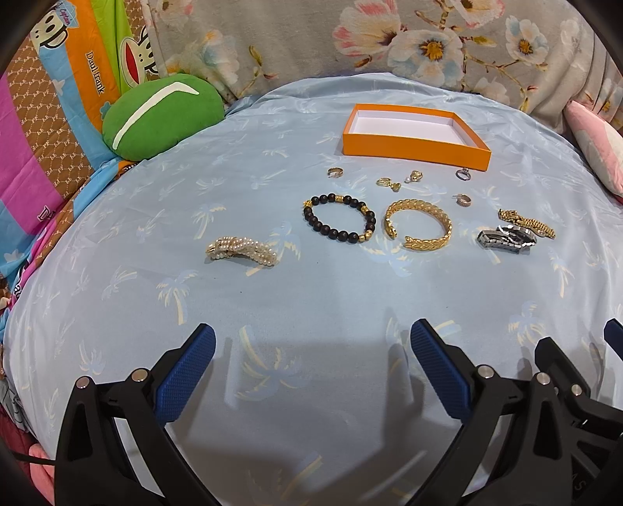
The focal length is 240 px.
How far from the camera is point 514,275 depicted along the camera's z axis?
0.14m

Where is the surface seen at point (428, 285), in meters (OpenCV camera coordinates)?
(0.079, 0.022, 0.147)

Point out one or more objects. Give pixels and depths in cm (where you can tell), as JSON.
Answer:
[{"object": "black bead bracelet", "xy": [340, 216]}, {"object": "pale blue palm-print sheet", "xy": [273, 296], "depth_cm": 15.7}, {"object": "soft bedsheet", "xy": [312, 296], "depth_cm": 15.4}, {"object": "gold bangle", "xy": [419, 224]}, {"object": "orange box", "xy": [415, 150], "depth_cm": 26.8}, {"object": "pearl bracelet", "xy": [243, 251]}]

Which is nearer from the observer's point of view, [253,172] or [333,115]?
[253,172]

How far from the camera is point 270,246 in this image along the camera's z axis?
192 millimetres

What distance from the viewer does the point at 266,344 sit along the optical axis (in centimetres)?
13.3

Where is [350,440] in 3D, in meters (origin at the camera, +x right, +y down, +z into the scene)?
(0.019, 0.091, 0.089)

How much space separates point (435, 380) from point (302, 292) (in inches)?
3.94

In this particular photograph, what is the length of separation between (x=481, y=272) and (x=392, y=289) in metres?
0.07

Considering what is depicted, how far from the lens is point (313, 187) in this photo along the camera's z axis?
9.81 inches

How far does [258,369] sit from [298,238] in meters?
0.11

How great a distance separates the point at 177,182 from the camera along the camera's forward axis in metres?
0.32

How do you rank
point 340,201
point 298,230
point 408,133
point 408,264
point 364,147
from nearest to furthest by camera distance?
1. point 408,264
2. point 298,230
3. point 340,201
4. point 364,147
5. point 408,133

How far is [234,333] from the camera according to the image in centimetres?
14.0

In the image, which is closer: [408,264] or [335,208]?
[408,264]

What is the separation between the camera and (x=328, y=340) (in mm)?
131

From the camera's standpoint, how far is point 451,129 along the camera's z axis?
36.5 cm

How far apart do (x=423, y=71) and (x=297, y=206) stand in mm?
592
